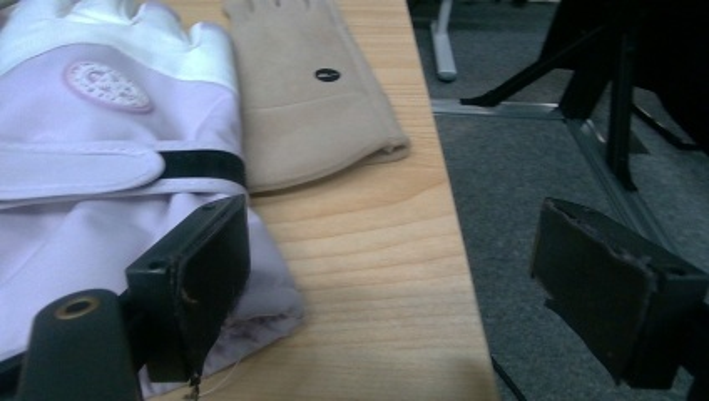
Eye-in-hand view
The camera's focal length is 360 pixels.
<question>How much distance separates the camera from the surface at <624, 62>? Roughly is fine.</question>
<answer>999 millimetres</answer>
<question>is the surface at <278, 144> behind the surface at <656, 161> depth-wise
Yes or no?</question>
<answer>no</answer>
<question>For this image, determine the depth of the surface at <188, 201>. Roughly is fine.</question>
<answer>100 millimetres</answer>
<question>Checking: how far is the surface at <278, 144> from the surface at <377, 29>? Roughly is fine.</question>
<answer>162 millimetres</answer>
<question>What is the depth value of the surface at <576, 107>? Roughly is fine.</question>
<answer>1246 millimetres</answer>
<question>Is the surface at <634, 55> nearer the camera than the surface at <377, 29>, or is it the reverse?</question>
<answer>the surface at <377, 29></answer>
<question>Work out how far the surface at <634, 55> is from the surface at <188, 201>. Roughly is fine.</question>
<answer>1281 millimetres</answer>
